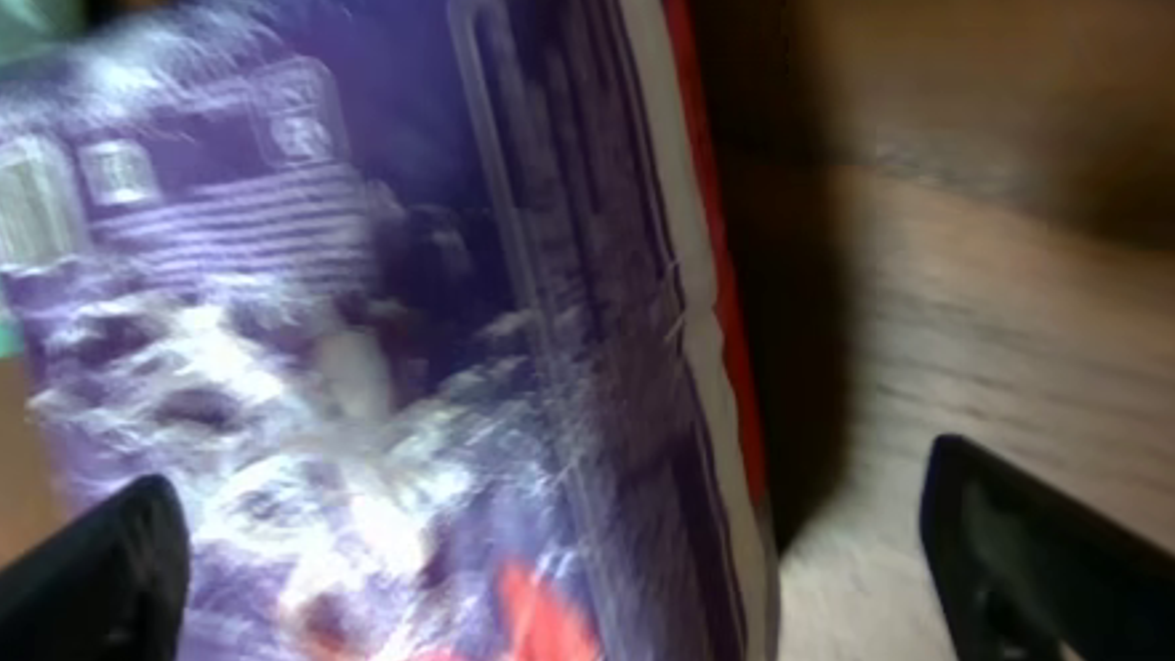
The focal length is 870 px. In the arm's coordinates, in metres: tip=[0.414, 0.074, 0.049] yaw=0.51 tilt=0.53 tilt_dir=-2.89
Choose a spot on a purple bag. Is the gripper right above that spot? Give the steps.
Purple bag: pixel (337, 201)
Spot straight below the gripper: (579, 473)
Offset right in the image ≈ -0.032 m
Offset up in the image ≈ 0.031 m
Image right, in the arm's axes = (cos(yaw), sin(yaw)) = (cos(0.51), sin(0.51)) = (0.873, 0.488)
Image up, in the arm's axes = (-sin(yaw), cos(yaw)) = (-0.488, 0.873)
Move = offset right × image right + offset up × image up = -0.032 × (0.873, 0.488) + 0.031 × (-0.488, 0.873) = (-0.043, 0.011) m
New position = tip + move = (0.414, 0.074) + (-0.043, 0.011) = (0.371, 0.085) m
Length of the move = √((-0.043)² + 0.011²) = 0.044 m
Lined up (within 0.02 m)? 0.044 ≥ 0.02, so no
